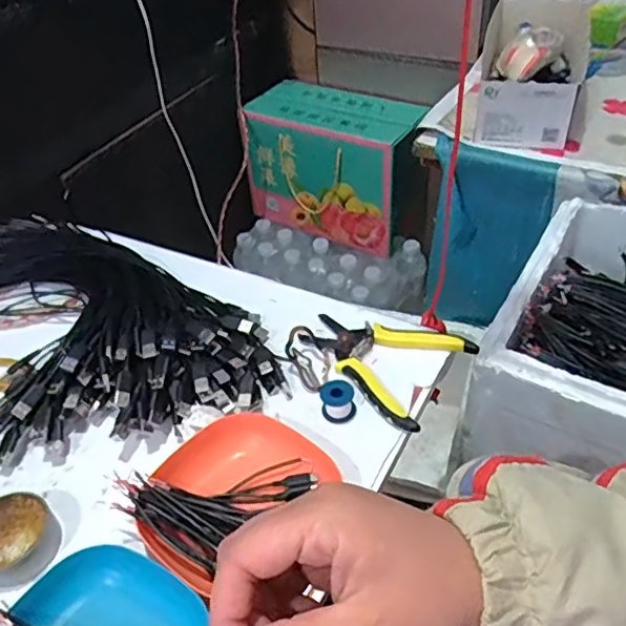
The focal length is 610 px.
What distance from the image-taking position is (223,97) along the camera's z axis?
1076mm

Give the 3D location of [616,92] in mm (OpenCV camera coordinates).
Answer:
(458, -333, 923)

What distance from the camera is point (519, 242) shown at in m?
0.893

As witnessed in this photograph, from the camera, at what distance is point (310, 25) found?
1.113 metres

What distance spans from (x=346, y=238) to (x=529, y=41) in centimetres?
46.5

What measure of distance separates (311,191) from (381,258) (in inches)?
7.26

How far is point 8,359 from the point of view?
2.035 ft

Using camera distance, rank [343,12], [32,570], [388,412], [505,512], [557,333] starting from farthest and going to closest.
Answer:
[343,12], [557,333], [388,412], [32,570], [505,512]

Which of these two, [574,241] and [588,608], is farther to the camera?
[574,241]

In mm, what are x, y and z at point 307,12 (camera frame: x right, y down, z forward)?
(-10, -543, 1101)

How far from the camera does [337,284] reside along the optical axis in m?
1.116

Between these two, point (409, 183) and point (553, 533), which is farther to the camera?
point (409, 183)

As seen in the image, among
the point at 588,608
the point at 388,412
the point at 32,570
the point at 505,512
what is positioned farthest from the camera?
the point at 388,412

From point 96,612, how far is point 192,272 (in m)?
0.378

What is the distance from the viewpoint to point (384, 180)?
40.80 inches

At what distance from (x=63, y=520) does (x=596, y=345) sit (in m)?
0.519

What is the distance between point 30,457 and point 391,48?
88.8 cm

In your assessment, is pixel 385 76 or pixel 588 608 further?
pixel 385 76

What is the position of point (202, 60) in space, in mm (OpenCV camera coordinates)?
(-183, -418, 1010)

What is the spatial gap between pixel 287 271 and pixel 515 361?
64.9cm

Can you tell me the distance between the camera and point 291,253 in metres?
1.175

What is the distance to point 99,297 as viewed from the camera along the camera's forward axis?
0.630 meters

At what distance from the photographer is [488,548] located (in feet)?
0.830
